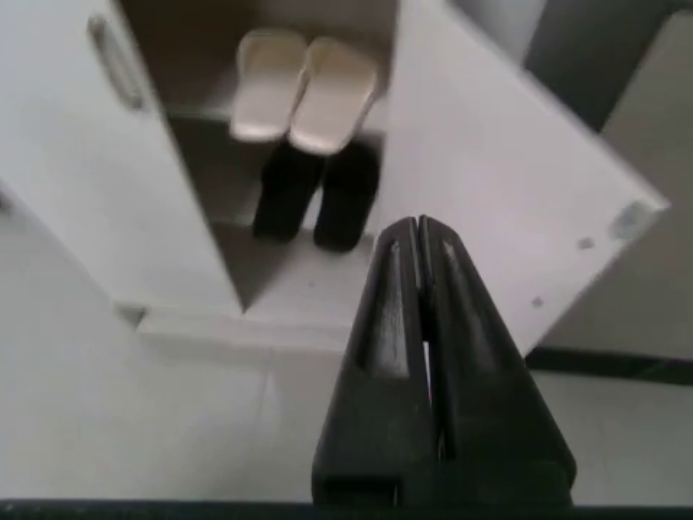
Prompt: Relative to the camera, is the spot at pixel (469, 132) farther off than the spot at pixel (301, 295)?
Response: nope

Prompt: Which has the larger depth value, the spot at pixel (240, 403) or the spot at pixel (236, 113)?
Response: the spot at pixel (240, 403)

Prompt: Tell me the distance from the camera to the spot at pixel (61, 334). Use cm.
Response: 116.0 cm

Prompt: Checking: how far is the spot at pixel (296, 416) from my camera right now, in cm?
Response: 107.3 cm

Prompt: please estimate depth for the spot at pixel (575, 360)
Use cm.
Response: 104.8 cm

